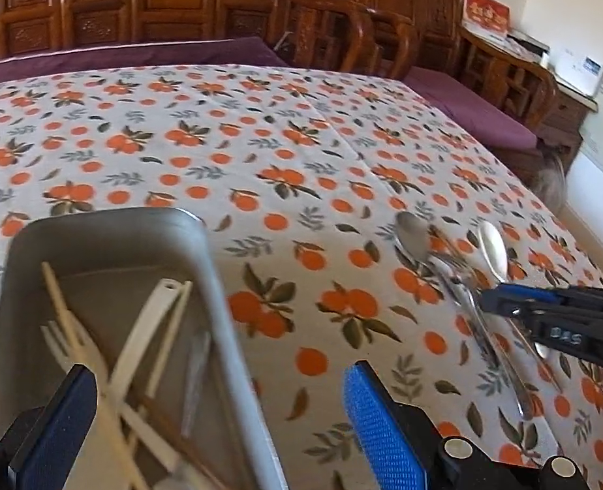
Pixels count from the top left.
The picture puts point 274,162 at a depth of 0.420 metres.
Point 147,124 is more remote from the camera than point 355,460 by 0.226 metres.
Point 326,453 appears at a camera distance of 0.206 metres.
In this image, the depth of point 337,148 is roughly 0.479 metres.
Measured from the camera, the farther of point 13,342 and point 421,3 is point 421,3.
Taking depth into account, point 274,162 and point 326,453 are 0.299 metres apart.
